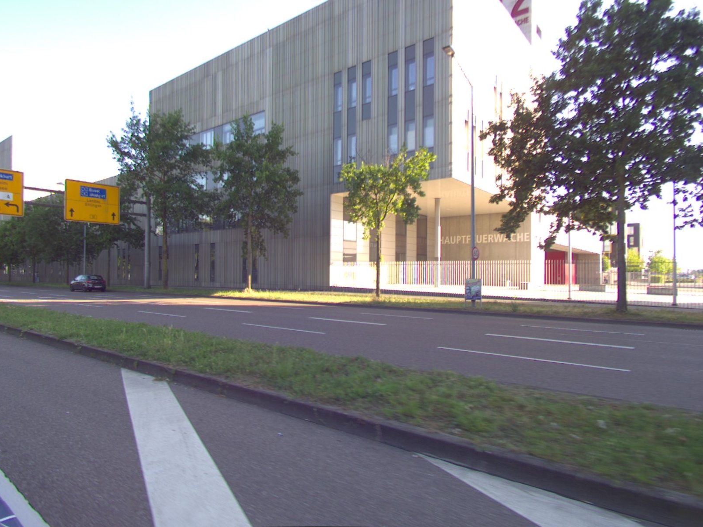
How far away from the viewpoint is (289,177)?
27732mm

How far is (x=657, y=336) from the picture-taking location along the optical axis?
39.8 ft

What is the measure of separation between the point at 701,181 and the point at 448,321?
884cm

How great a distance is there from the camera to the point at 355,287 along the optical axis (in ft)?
116

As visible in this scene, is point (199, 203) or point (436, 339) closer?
point (436, 339)

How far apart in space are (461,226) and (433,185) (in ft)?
57.7

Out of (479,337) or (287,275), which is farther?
(287,275)

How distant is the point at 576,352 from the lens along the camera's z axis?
8909 mm

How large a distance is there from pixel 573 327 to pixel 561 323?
166 cm

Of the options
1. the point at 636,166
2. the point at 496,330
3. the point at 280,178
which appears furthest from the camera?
the point at 280,178

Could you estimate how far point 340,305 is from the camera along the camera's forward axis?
2165 centimetres

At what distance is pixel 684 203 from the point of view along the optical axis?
16415 mm

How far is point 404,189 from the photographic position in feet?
67.1

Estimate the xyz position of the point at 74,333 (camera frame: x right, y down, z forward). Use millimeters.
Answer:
(-5497, 1347, 8332)

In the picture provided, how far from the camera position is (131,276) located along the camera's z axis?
165 ft

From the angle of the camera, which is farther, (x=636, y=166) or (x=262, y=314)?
(x=636, y=166)

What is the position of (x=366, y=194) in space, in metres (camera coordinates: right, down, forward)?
(0.70, -3.31, 21.83)

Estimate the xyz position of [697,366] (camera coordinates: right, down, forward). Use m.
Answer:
(5.69, 1.64, 7.69)

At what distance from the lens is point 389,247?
130ft

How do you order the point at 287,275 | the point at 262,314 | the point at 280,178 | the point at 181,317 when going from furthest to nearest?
the point at 287,275 → the point at 280,178 → the point at 262,314 → the point at 181,317

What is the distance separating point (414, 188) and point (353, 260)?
15423 millimetres

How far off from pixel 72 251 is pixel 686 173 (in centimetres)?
5445

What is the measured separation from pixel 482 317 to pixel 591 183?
6.04 m
